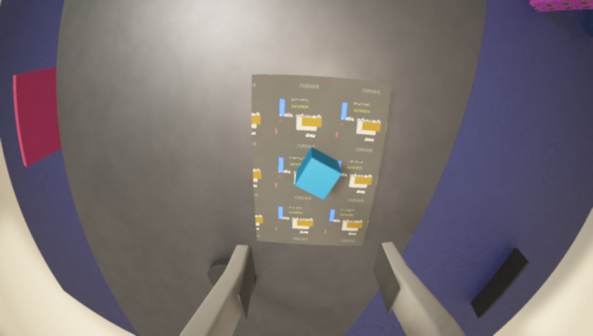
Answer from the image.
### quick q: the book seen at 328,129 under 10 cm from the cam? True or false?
false

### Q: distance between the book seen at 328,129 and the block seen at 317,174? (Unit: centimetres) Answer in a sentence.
As the crow flies, the book seen at 328,129 to the block seen at 317,174 is 5.3 cm.

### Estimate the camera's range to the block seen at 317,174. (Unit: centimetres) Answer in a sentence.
The distance between the lens and the block seen at 317,174 is 23.3 cm.

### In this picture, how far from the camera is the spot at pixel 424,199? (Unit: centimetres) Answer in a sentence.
From where the picture was taken, the spot at pixel 424,199 is about 31.1 cm away.

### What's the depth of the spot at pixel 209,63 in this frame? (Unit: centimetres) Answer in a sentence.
The distance from the camera to the spot at pixel 209,63 is 25.2 cm.

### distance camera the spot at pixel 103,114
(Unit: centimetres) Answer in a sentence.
Along the camera's viewing axis, the spot at pixel 103,114 is 28.0 cm out.

